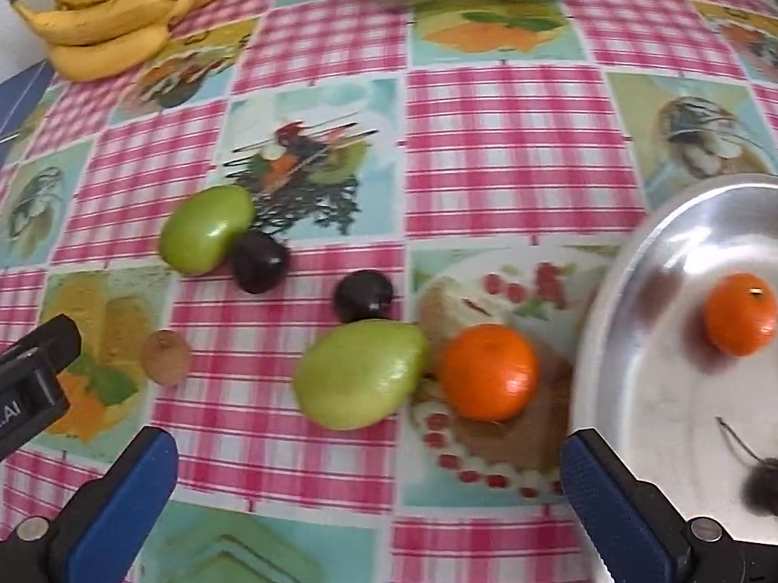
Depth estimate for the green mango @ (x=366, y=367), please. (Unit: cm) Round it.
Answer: 17cm
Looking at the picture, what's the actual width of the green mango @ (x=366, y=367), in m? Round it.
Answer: 0.05m
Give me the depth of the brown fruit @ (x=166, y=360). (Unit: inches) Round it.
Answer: 8in
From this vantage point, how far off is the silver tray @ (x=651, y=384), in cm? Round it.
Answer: 17cm
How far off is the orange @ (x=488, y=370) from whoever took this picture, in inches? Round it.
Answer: 6in
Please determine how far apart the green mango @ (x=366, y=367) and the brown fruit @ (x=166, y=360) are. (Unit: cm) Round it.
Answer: 10cm
